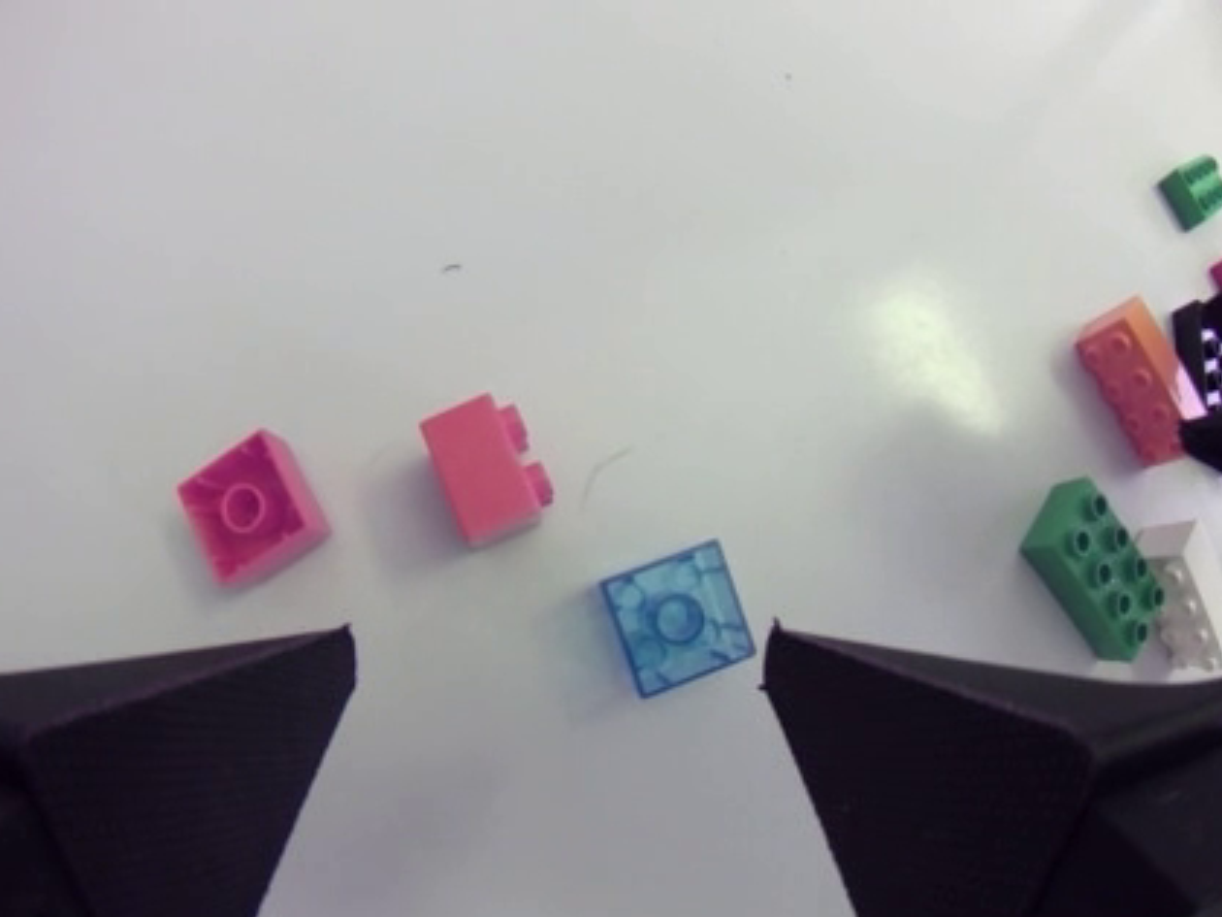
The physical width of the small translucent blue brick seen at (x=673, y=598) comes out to 31 mm.
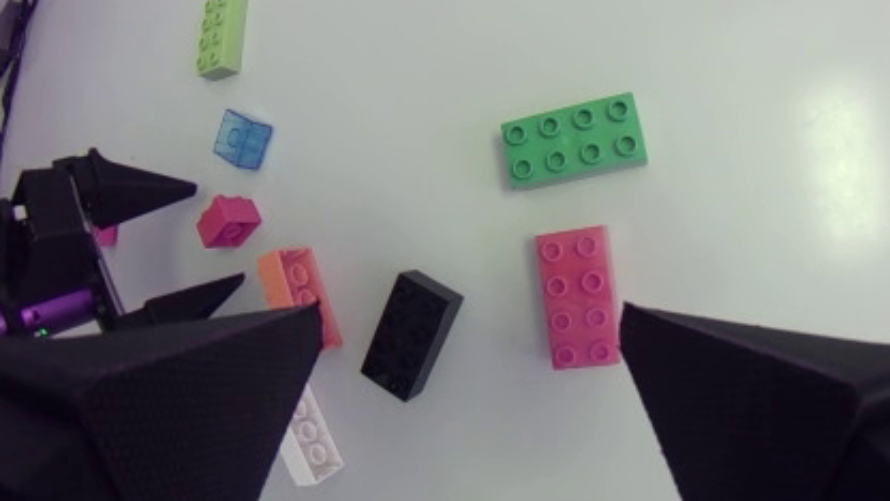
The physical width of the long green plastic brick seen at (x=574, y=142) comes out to 32 mm.
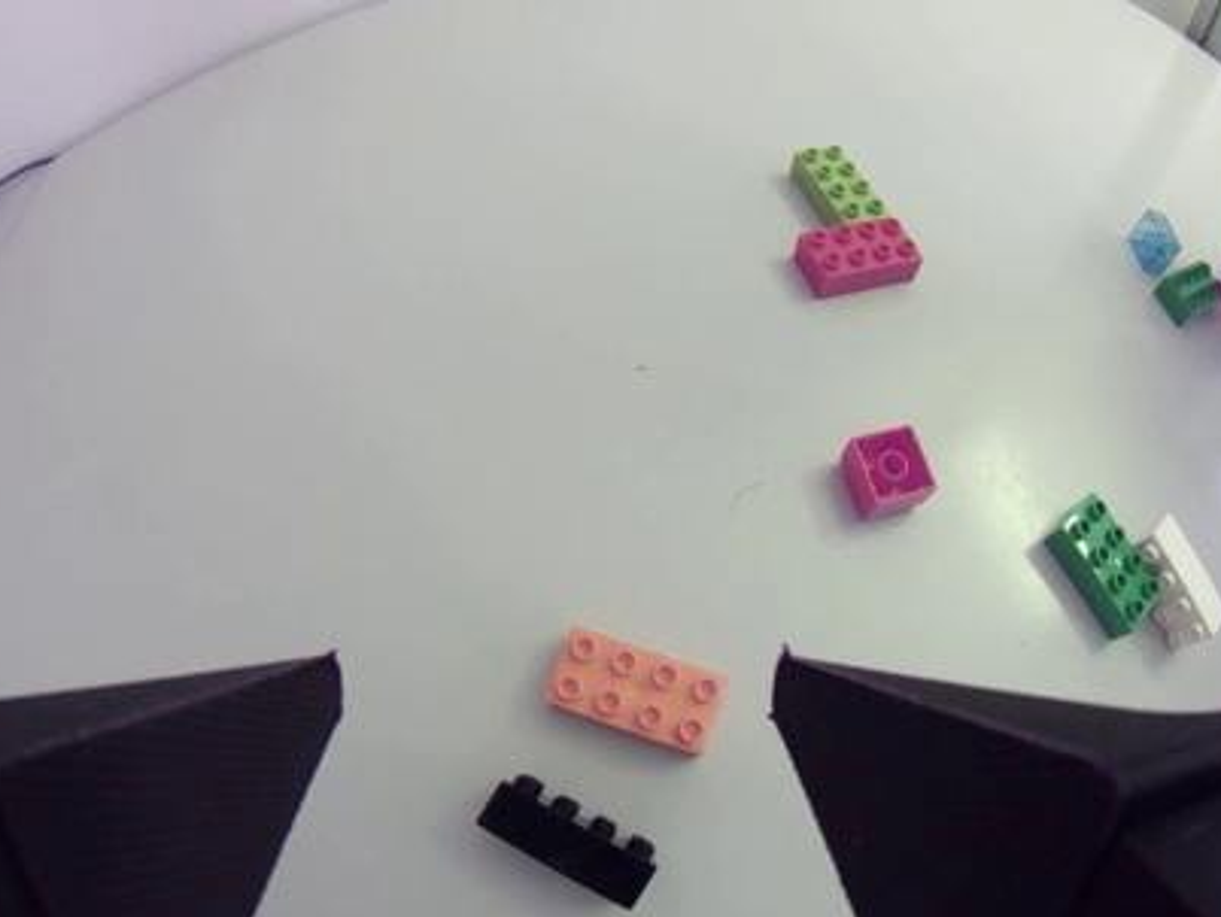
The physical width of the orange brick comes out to 32 mm.
